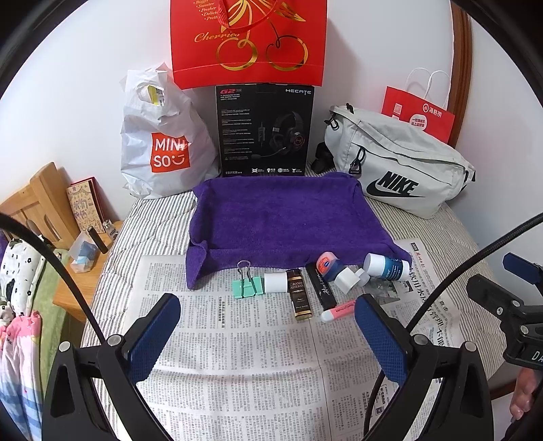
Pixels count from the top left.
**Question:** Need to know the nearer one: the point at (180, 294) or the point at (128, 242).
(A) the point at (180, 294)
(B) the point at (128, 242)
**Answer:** (A) the point at (180, 294)

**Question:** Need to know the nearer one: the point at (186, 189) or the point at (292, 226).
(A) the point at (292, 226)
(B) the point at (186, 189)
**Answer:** (A) the point at (292, 226)

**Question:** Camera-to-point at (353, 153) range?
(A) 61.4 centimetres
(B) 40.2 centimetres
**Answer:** (B) 40.2 centimetres

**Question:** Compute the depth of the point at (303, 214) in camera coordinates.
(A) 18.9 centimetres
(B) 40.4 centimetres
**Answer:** (B) 40.4 centimetres

